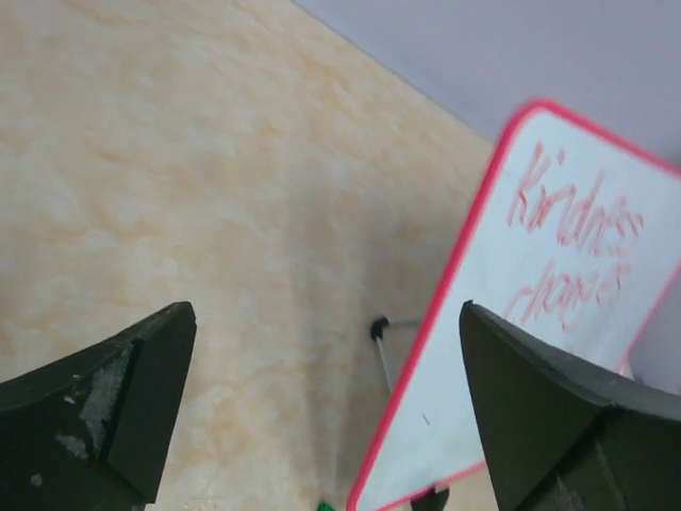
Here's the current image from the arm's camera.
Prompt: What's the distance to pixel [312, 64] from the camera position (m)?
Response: Approximately 0.514 meters

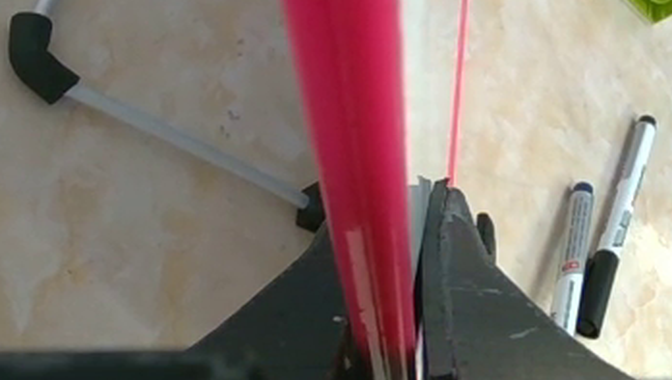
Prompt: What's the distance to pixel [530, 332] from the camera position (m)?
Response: Approximately 0.090 meters

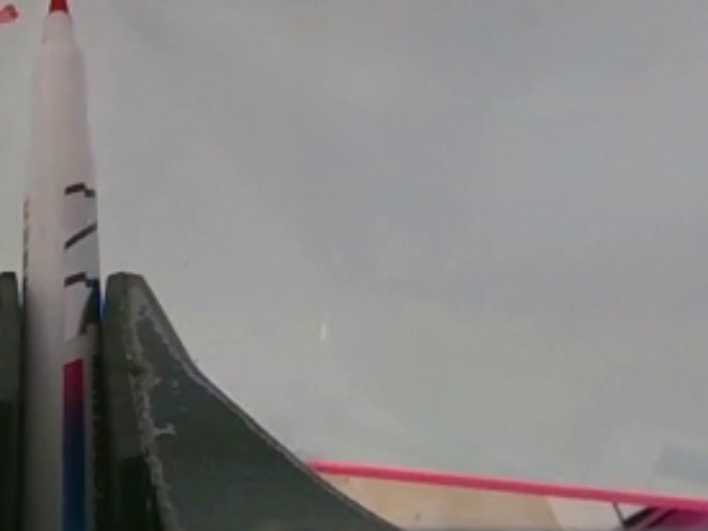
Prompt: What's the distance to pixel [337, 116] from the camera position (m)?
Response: Approximately 0.215 meters

